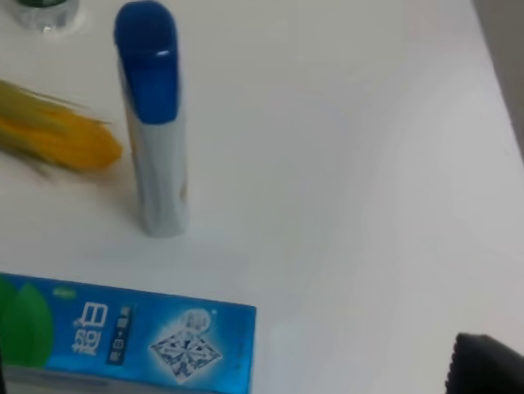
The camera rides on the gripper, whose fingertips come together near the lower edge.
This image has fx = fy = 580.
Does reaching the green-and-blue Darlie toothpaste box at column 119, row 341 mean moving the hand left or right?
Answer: left
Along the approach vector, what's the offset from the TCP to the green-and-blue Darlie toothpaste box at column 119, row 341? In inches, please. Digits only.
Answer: 7.7
